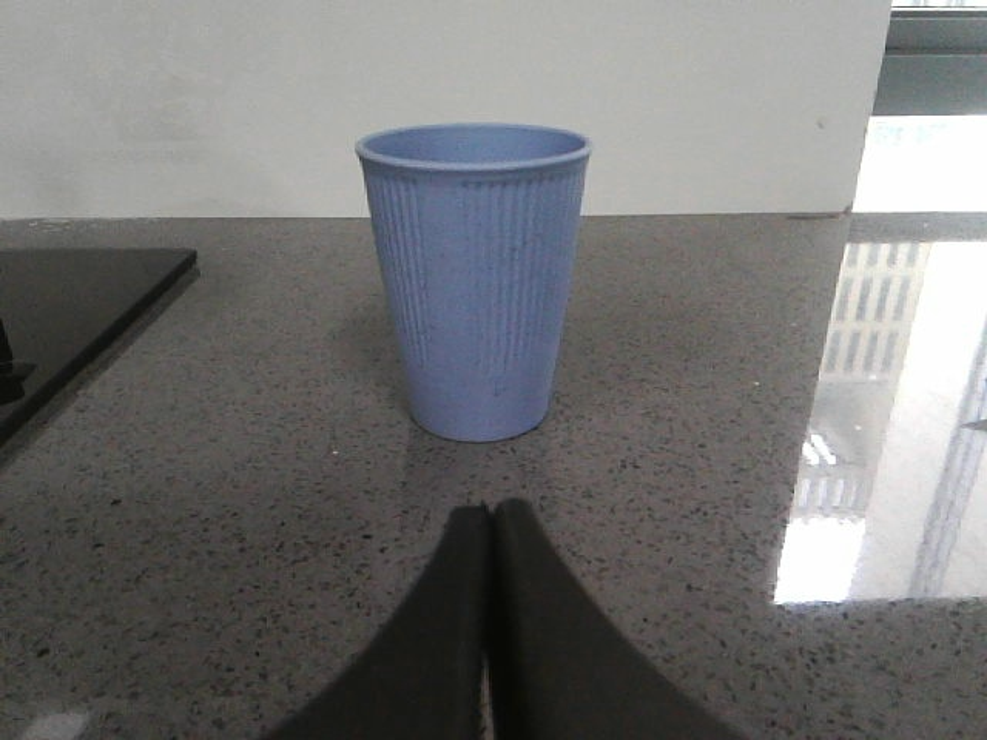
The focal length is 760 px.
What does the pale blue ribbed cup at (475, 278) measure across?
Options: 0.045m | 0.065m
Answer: 0.065m
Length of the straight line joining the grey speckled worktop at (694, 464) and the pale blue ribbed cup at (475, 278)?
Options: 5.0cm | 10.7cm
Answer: 10.7cm
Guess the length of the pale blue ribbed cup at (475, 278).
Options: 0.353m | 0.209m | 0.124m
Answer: 0.124m
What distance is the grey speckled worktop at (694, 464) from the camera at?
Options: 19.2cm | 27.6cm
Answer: 27.6cm
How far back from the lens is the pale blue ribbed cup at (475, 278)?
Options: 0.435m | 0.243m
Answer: 0.243m
